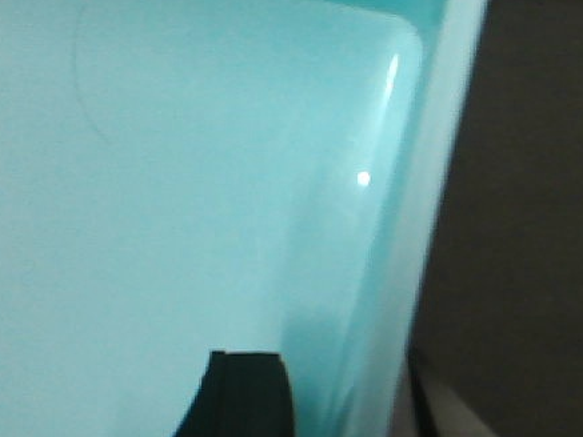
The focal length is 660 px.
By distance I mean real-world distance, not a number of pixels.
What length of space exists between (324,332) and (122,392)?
54mm

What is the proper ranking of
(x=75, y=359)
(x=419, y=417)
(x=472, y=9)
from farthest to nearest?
(x=75, y=359), (x=472, y=9), (x=419, y=417)

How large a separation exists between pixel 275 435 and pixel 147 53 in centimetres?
12.9

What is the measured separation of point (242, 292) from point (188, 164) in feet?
0.124

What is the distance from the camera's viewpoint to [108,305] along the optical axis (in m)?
0.173

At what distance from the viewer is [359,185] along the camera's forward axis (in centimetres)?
17.8

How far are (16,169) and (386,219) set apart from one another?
0.330 ft

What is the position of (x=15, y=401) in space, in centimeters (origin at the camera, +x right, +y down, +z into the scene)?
(-7.1, 4.7, 17.3)

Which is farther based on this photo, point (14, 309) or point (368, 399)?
point (14, 309)

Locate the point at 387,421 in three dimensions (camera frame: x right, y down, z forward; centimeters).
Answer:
(1.3, 2.8, 9.0)

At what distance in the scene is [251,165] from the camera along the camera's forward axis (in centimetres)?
18.1

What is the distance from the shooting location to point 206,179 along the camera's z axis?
180 millimetres

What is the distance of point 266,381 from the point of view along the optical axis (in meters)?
0.098

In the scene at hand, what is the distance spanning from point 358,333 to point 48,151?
97 millimetres

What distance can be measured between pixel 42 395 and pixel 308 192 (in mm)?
87

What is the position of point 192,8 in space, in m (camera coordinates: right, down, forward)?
(-0.028, -0.059, 0.186)

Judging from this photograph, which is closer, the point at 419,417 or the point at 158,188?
the point at 419,417

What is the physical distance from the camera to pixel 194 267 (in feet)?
0.576

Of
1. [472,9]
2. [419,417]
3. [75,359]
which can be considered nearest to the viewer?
[419,417]

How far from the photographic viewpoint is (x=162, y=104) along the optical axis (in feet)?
0.600

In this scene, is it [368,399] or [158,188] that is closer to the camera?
[368,399]

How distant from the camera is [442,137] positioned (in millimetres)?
113

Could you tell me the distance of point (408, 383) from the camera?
9.8 centimetres
